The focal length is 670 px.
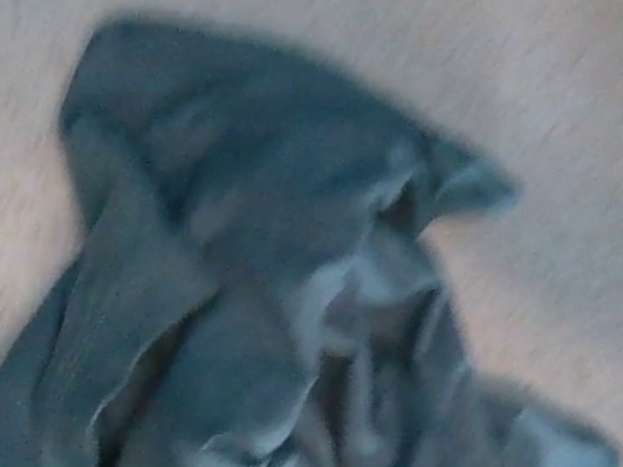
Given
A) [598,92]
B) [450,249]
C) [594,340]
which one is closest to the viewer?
[450,249]

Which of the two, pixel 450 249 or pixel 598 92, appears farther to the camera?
pixel 598 92

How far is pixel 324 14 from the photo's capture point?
0.387 meters

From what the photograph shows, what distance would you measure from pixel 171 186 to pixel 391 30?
18.2cm

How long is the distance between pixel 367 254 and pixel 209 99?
11.0 cm

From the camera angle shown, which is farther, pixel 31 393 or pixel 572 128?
pixel 572 128

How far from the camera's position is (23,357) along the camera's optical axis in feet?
0.911

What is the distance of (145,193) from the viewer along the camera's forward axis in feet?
0.933

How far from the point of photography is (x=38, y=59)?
0.314 metres

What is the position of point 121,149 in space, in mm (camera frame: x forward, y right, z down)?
(306, -86, -38)

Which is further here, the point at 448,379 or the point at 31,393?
the point at 448,379

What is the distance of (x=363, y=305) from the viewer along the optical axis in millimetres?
314

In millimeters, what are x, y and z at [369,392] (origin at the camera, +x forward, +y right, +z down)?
(303, 26, 73)

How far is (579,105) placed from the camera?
0.462 metres

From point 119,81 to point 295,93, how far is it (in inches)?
3.40

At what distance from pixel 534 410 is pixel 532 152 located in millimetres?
162

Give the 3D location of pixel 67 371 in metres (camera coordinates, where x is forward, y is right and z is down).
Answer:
(0.253, -0.094, 0.053)

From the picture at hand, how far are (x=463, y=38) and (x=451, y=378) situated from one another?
0.217 m

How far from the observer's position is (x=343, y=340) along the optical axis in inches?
11.82

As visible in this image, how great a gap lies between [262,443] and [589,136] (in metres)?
0.332

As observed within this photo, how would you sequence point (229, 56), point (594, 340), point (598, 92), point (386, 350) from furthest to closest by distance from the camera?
point (598, 92)
point (594, 340)
point (229, 56)
point (386, 350)

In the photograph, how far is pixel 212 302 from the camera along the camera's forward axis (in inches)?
10.51

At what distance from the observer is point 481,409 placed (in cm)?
34.8
